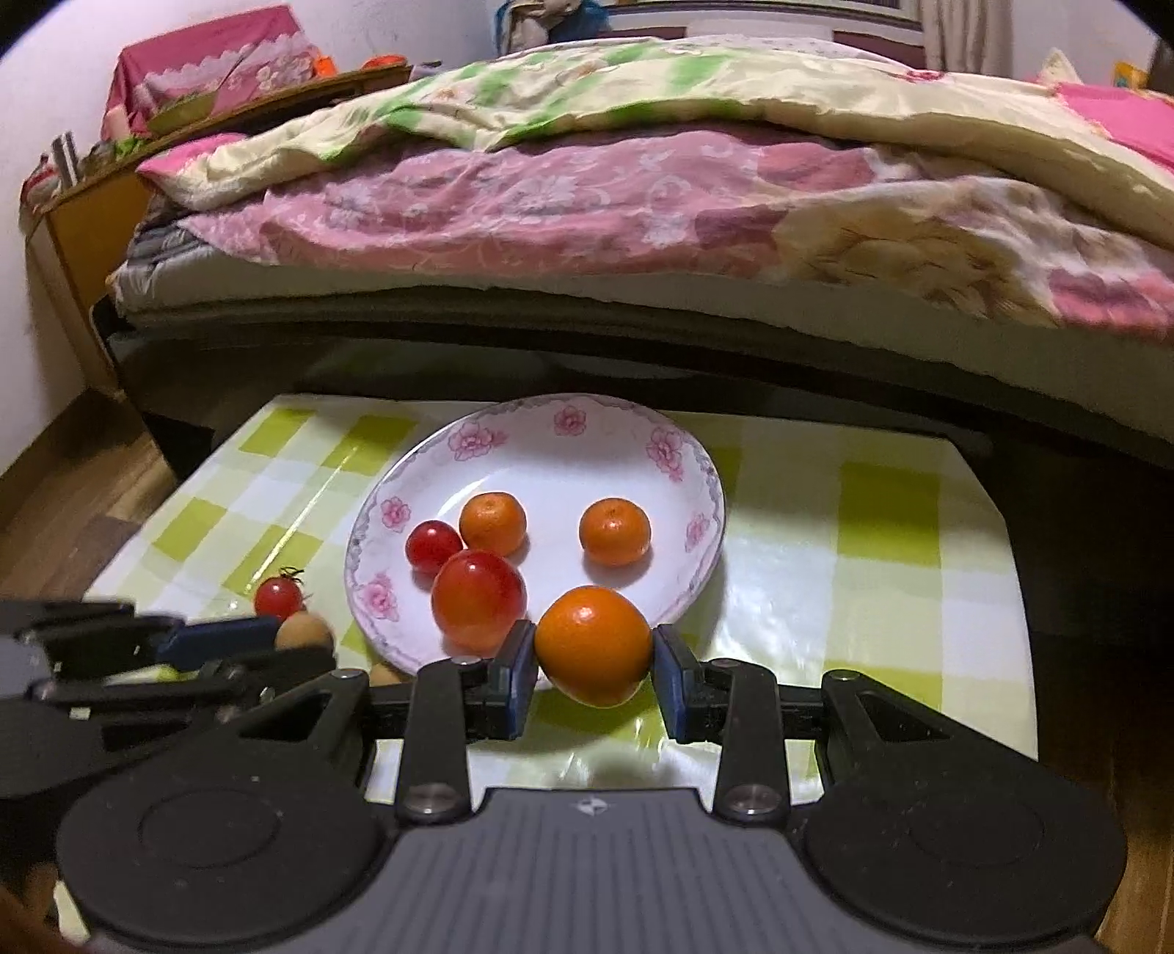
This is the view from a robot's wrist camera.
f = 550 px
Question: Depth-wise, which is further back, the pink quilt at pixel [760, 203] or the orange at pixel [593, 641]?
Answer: the pink quilt

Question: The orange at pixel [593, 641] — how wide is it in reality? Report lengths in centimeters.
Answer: 3.0 cm

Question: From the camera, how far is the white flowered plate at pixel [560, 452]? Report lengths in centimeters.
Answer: 31.0 cm

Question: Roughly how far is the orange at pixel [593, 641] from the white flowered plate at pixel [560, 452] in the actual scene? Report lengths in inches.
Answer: 7.6 in

